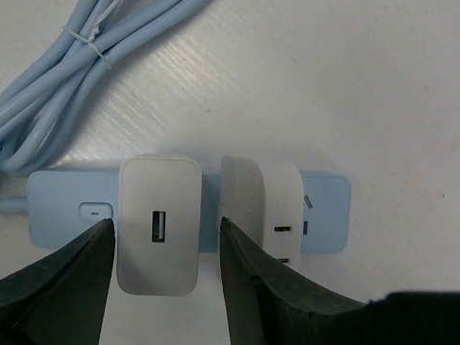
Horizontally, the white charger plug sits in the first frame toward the left.
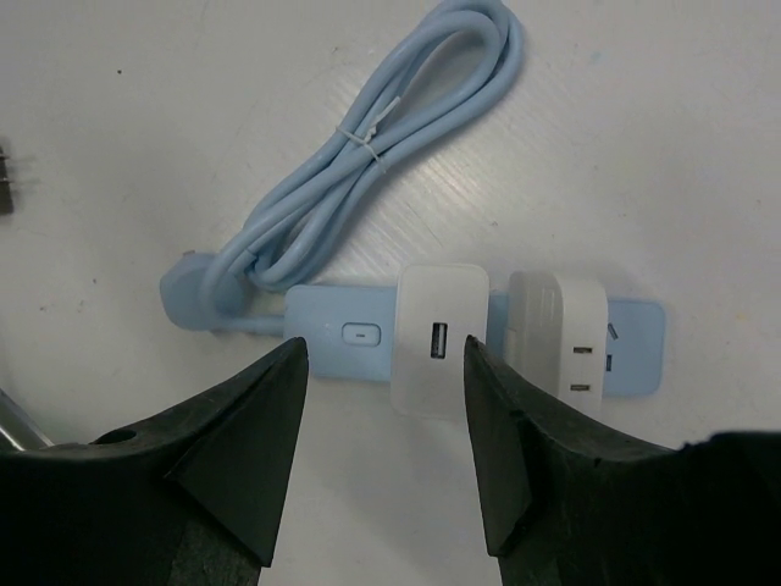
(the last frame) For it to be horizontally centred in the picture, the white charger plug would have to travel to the left.
